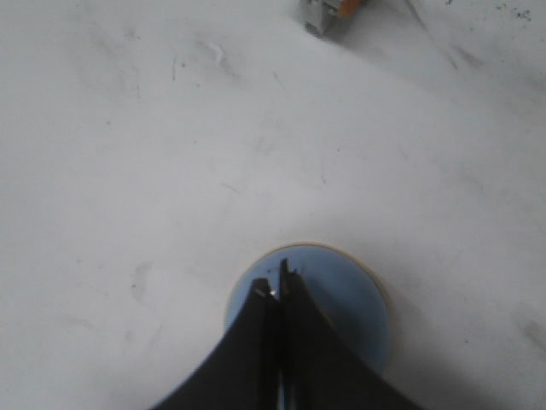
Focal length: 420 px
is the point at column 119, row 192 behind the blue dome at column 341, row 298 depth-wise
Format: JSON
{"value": true}
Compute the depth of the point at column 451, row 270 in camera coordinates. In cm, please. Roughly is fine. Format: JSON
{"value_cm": 17}
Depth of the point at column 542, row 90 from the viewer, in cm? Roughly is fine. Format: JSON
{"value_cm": 18}
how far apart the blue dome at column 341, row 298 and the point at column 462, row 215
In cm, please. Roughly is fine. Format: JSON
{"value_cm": 7}
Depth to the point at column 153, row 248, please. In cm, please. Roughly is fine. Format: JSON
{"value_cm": 18}
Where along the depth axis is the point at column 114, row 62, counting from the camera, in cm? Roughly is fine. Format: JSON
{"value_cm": 20}
